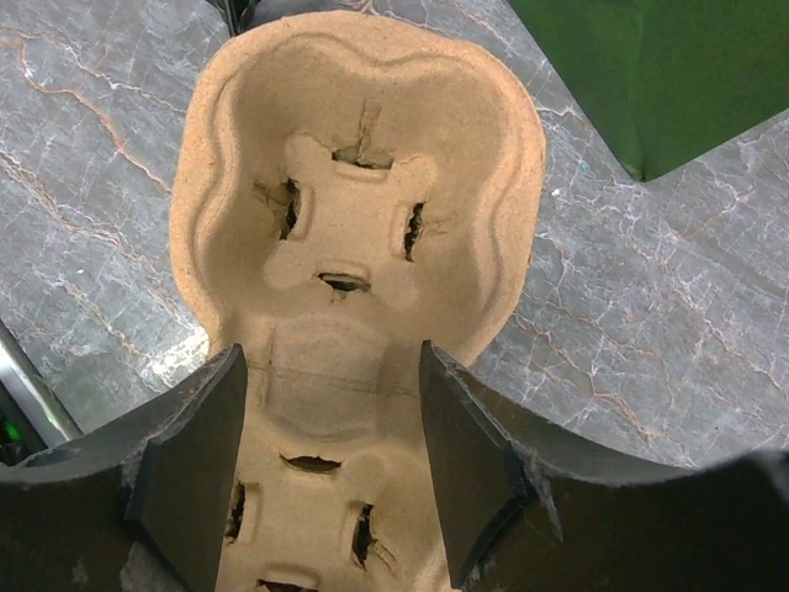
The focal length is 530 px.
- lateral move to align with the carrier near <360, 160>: Right by 1.0 centimetres.
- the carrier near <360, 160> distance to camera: 20.0 centimetres.
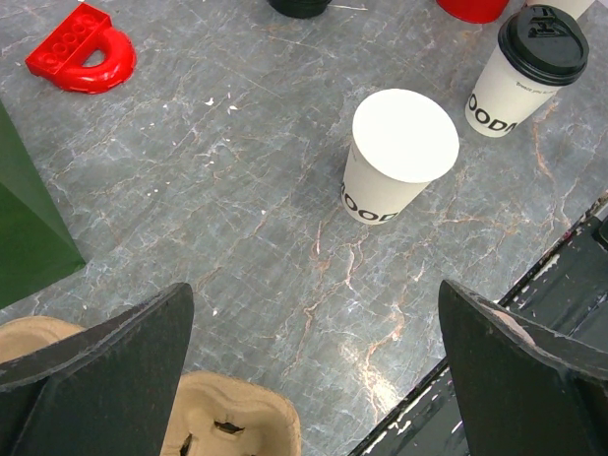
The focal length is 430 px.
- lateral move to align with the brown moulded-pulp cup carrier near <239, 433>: Left by 5.4 centimetres.
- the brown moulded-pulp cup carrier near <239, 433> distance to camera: 29.7 centimetres.
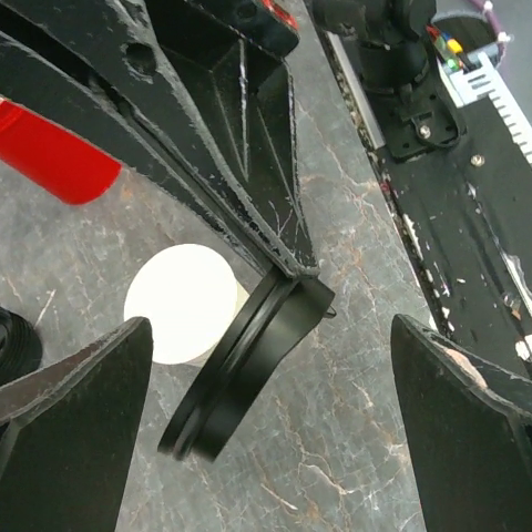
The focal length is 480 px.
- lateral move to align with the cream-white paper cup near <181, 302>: Left by 6.4 centimetres.
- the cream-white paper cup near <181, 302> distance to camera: 33.8 centimetres.
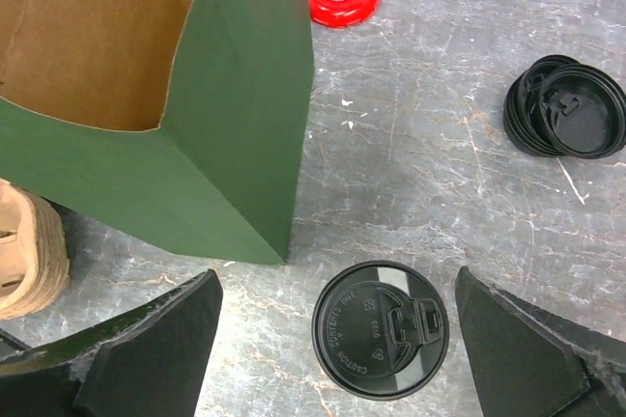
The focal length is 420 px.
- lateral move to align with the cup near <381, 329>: Right by 2.6 centimetres.
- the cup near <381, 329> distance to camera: 26.3 centimetres.
